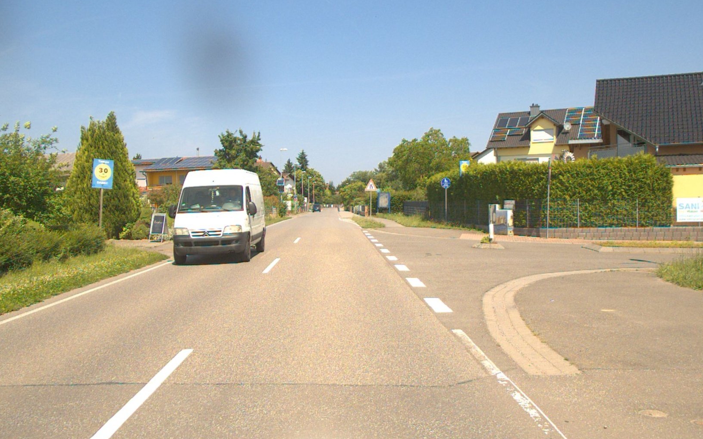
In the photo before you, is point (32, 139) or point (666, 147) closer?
point (32, 139)

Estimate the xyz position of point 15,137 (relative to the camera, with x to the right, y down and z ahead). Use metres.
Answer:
(-8.54, -2.00, 17.60)

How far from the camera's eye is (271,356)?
22.6 feet

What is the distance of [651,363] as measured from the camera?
6594mm

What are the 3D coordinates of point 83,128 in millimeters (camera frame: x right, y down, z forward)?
(-12759, -4136, 32907)

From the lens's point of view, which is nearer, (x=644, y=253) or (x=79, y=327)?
(x=79, y=327)

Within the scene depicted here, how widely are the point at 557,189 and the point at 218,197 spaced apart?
1730 cm

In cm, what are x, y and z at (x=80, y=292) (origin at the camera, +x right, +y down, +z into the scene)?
(-490, 126, 1259)

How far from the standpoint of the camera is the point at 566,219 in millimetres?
31294

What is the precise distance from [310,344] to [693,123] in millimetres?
33928

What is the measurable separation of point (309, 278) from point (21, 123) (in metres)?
8.99

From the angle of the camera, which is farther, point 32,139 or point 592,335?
point 32,139

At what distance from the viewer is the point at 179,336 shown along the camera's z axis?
795cm

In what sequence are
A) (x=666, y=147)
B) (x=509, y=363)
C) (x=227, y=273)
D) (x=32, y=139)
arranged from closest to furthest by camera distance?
(x=509, y=363)
(x=227, y=273)
(x=32, y=139)
(x=666, y=147)

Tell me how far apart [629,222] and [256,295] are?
24.1 meters

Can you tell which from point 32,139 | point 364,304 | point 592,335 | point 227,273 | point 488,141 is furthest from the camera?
point 488,141

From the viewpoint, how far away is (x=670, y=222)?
30.7 metres

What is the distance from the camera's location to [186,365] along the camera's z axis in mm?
6467

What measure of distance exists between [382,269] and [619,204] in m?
18.6

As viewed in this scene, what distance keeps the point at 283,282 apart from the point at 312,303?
2.80 meters

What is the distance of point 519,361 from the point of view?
6891mm

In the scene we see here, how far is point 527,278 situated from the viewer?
1460 centimetres

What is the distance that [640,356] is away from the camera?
270 inches
